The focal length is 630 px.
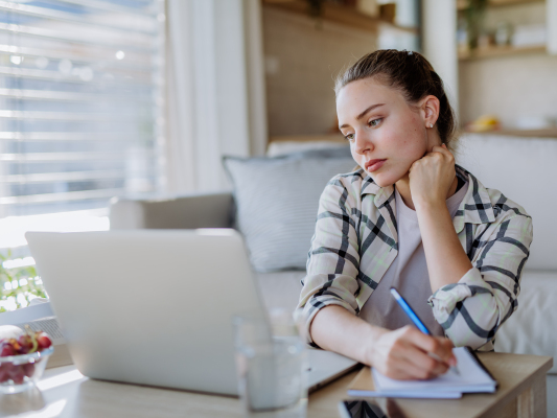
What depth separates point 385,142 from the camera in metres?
1.10

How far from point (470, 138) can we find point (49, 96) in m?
1.50

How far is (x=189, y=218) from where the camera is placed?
6.94ft

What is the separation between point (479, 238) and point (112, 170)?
72.3 inches

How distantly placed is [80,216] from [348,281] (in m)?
1.63

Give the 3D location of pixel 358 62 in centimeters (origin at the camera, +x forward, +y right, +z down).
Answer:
(118, 15, -28)

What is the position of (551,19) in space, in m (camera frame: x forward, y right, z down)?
(3.76, 1.64, -1.14)

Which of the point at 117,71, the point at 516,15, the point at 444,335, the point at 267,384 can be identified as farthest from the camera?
the point at 516,15

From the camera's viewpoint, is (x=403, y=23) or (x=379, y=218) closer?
(x=379, y=218)

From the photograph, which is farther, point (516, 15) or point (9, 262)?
point (516, 15)

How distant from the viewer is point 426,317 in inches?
45.1

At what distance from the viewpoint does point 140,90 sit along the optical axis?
2.70 m

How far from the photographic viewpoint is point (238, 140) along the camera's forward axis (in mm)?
2965

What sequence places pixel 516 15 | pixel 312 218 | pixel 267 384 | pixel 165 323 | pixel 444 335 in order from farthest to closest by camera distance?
pixel 516 15 > pixel 312 218 > pixel 444 335 > pixel 165 323 > pixel 267 384

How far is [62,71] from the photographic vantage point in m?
2.36

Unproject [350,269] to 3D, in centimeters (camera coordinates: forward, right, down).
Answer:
(110, 13, 10)

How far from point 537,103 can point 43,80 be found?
3.36 m

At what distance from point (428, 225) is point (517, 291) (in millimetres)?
174

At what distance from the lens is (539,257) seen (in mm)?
1948

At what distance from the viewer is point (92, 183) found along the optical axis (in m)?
2.52

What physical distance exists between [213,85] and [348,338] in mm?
2172

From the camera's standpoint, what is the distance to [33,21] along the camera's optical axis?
88.8 inches
